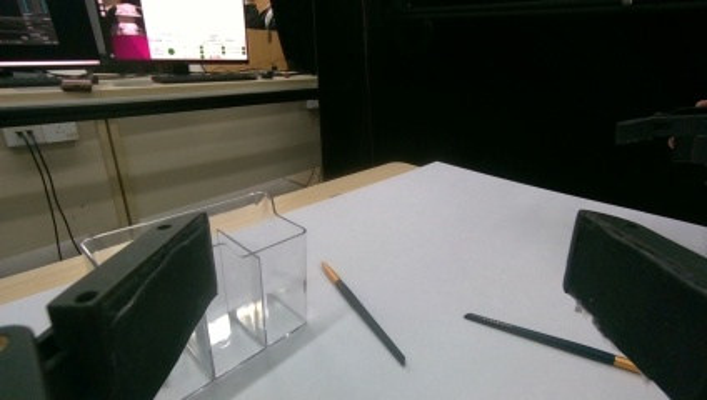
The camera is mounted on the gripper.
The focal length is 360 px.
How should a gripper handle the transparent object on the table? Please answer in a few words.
Grip a rigid wall gently, avoiding scratches.

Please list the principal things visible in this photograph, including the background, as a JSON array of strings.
["clear compartmented holder", "two slender dark sticks with gold-coloured ends", "white sheet", "wooden table", "black gripper jaws", "computer monitors", "keyboard", "desk", "wall sockets", "black cables"]

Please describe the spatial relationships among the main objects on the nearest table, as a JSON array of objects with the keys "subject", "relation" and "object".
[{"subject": "clear compartmented holder", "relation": "on", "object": "white sheet"}, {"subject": "two slender dark sticks with gold-coloured ends", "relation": "on", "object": "white sheet"}, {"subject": "one slender dark stick", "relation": "next to", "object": "clear compartmented holder"}]

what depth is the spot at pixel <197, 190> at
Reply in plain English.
Estimated at 5.3ft.

